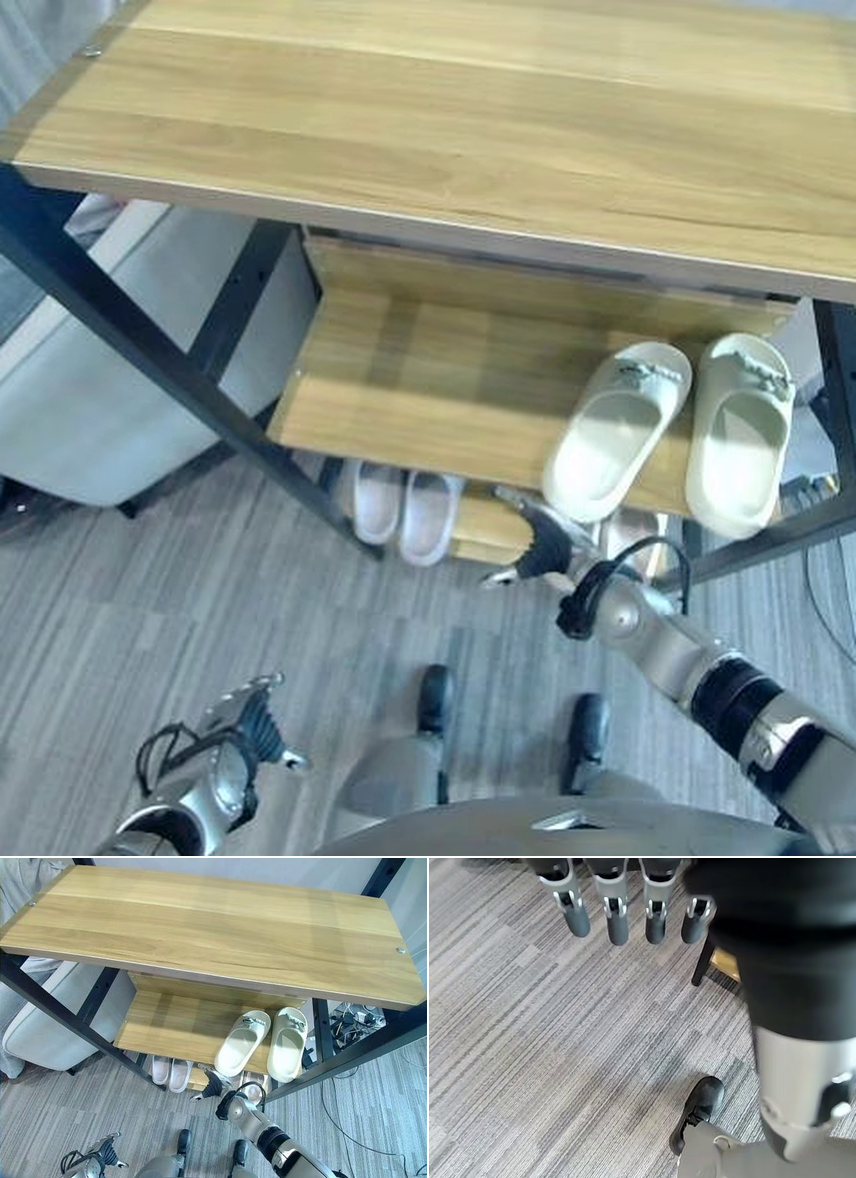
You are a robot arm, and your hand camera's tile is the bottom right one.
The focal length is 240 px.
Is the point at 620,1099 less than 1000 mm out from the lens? yep
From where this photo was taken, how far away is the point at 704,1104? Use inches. 21.3 in
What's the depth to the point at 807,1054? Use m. 0.066 m
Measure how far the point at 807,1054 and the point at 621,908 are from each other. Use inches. 5.3 in
